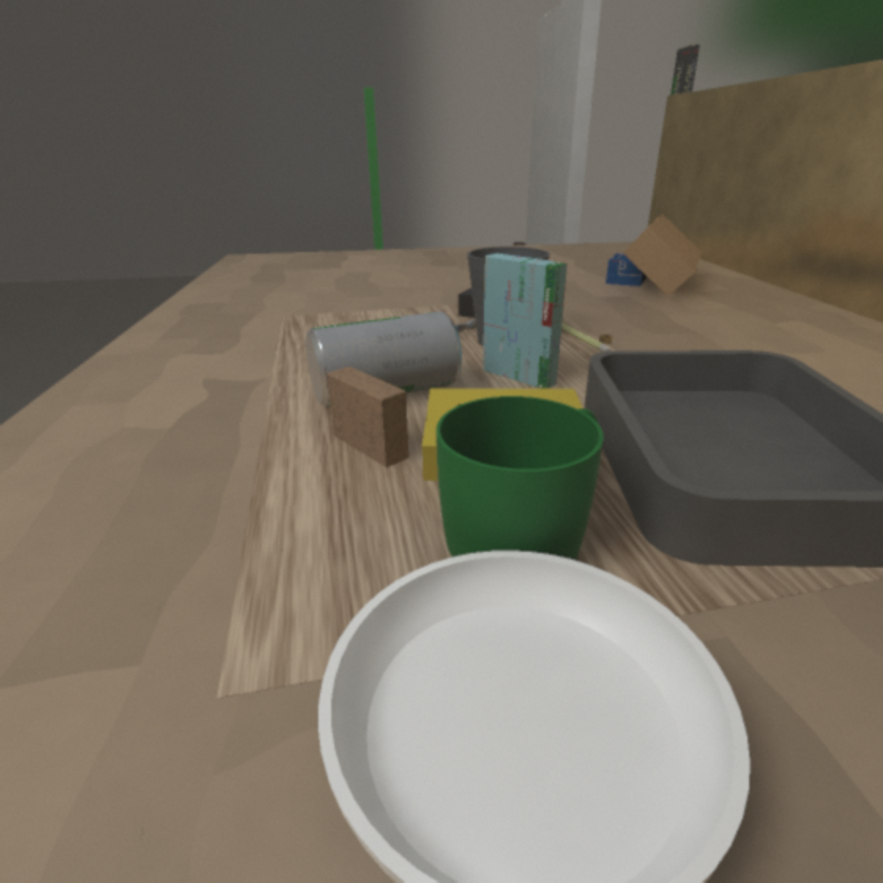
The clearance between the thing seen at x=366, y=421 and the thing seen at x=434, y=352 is 0.024 m.
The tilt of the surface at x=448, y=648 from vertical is 90°.
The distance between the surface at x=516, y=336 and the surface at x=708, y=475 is 0.213 m.
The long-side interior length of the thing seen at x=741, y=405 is 0.204 m.
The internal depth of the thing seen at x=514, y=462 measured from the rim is 0.064 m.
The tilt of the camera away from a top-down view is 62°.
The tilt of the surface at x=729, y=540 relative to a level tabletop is 90°.
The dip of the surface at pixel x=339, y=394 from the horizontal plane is 90°.
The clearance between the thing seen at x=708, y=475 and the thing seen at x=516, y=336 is 0.040 m.
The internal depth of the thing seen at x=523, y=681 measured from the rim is 0.021 m.
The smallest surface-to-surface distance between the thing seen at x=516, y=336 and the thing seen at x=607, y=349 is 0.105 m.
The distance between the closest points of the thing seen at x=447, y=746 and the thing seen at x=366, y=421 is 0.133 m.
